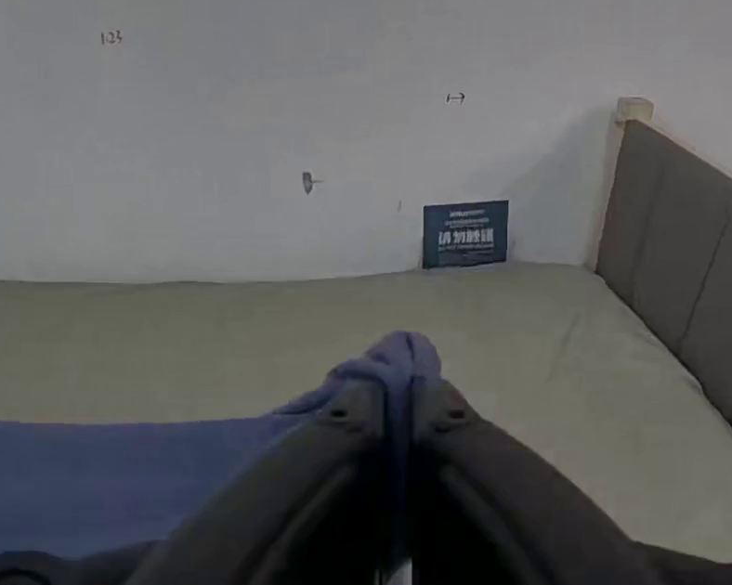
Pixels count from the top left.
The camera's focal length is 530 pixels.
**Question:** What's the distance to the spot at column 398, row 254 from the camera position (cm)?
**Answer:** ~106.6cm

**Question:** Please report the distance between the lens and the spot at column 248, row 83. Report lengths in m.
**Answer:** ~0.833m

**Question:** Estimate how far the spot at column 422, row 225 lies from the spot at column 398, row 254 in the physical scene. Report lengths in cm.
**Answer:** ~7.9cm

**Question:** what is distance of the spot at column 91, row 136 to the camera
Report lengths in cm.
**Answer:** ~85.0cm

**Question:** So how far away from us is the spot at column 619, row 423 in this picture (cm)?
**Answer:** ~67.0cm

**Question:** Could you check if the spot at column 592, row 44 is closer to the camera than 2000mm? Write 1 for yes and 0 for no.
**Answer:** 1

